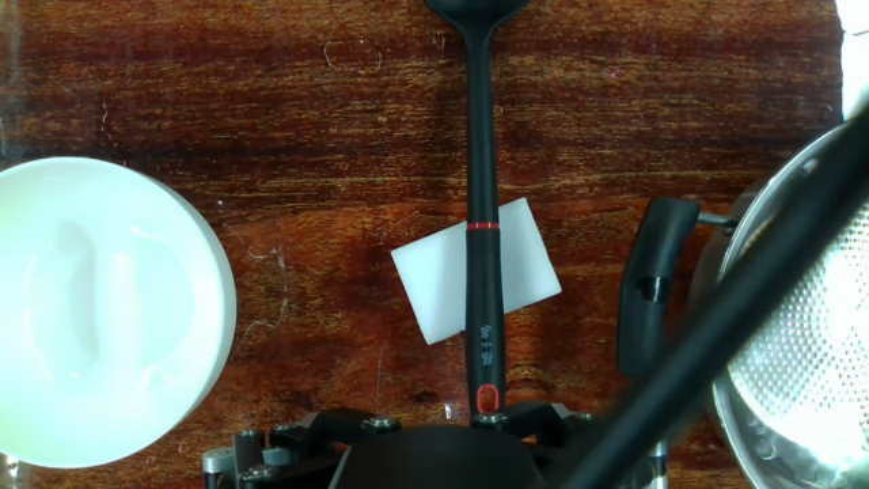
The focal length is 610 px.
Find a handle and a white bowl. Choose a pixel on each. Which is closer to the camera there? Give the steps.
Handle: pixel (668, 224), depth ≈ 34.2 cm
White bowl: pixel (118, 290), depth ≈ 43.6 cm
Depths: 34.2 < 43.6
Answer: handle
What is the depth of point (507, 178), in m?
0.45
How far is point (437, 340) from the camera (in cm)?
42.0
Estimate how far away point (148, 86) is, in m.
0.44
